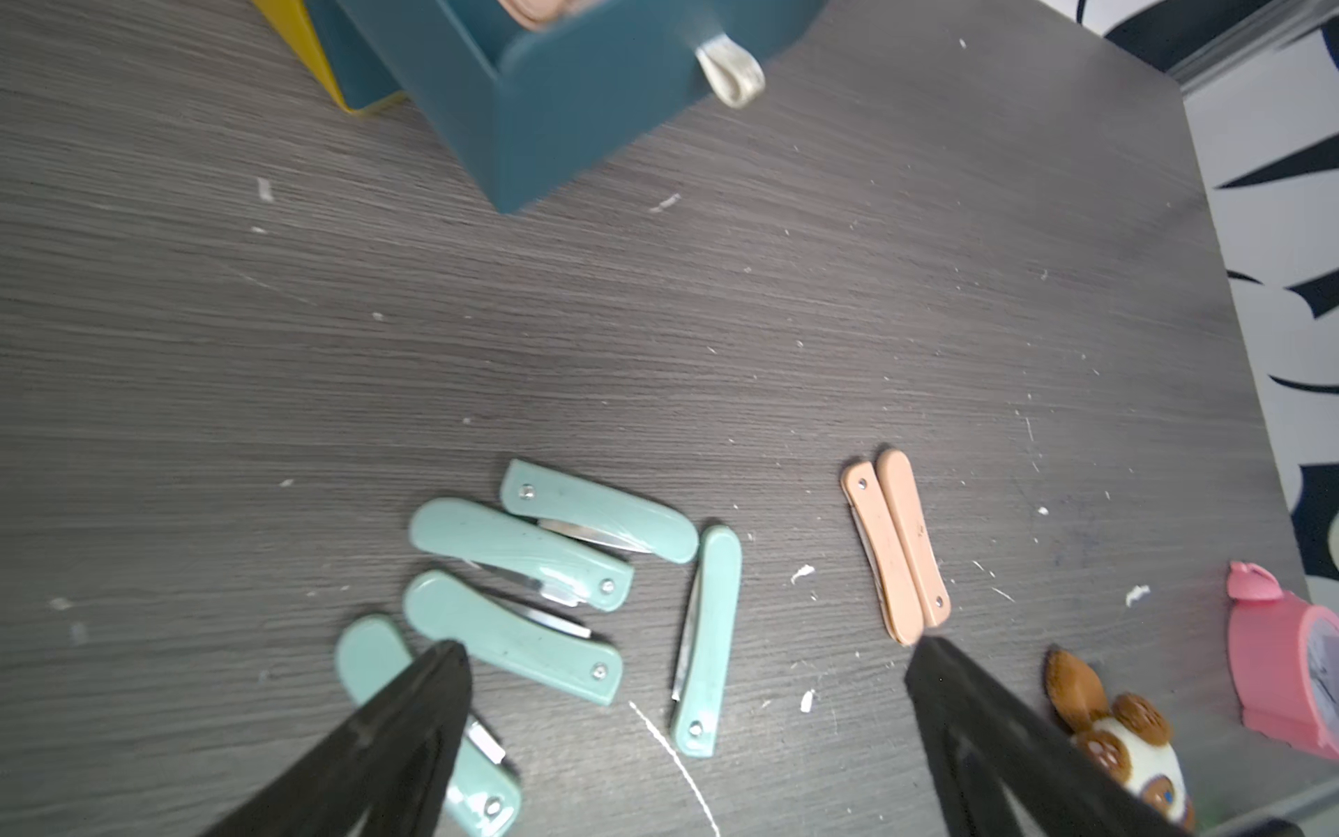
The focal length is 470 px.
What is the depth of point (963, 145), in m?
0.402
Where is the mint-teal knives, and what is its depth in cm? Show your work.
Position in the image: (517, 552)
Edges: (414, 513), (628, 593)
Span in the image = sqrt((628 - 414)^2 + (593 - 513)^2) = 228 px
Real span ≈ 9.8 cm
Distance = focal length * real span / span in the image = 470 * 9.8 / 228 = 20.2 cm
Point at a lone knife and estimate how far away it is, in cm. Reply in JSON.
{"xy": [706, 636], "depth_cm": 22.9}
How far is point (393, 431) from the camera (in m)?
0.204
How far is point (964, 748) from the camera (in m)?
0.081
